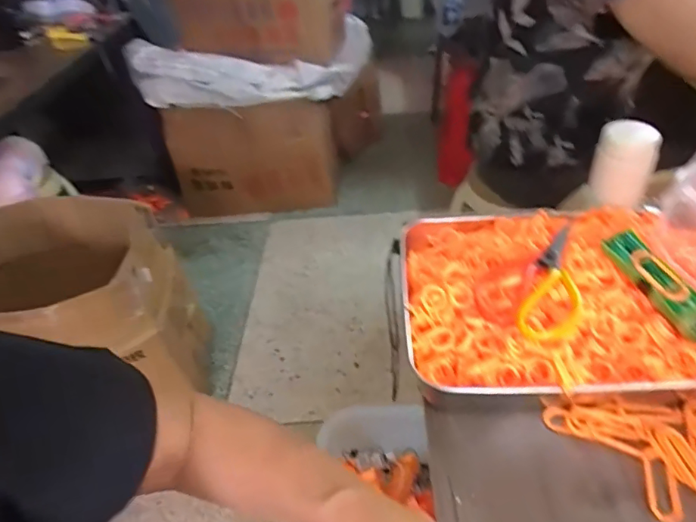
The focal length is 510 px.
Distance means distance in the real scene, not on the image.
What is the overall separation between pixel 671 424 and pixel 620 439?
0.152 feet

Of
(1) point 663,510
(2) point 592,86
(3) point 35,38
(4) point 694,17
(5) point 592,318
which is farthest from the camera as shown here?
(3) point 35,38

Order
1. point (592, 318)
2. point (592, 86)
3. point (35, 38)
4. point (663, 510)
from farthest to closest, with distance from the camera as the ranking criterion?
point (35, 38) → point (592, 86) → point (592, 318) → point (663, 510)

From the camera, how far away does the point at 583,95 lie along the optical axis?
3.067 ft

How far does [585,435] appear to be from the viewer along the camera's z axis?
41.7cm

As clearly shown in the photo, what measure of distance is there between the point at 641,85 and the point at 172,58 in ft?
4.631

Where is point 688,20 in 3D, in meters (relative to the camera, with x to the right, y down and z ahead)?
(0.535, -0.378, 0.778)

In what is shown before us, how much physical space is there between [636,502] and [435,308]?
217mm

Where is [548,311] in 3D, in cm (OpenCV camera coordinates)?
(17.8, 4.5, 44.3)

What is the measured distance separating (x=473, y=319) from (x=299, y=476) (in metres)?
0.219

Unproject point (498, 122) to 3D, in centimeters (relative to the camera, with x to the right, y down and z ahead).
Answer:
(31.6, -28.8, 105.0)

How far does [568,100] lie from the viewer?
0.938 meters

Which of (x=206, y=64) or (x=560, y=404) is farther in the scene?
(x=206, y=64)

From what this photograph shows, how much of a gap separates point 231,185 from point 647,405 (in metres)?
1.653

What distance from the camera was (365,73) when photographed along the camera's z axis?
2018 millimetres

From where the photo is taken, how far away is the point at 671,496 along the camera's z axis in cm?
37.1

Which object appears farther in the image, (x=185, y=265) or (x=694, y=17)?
(x=185, y=265)

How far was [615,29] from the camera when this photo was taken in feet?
2.880

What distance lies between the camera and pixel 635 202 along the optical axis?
0.562m

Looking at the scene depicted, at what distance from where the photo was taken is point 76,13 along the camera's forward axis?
1.818 metres

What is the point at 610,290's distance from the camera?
0.447 meters

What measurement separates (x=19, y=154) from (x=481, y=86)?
119.9 cm

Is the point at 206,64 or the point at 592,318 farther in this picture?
the point at 206,64
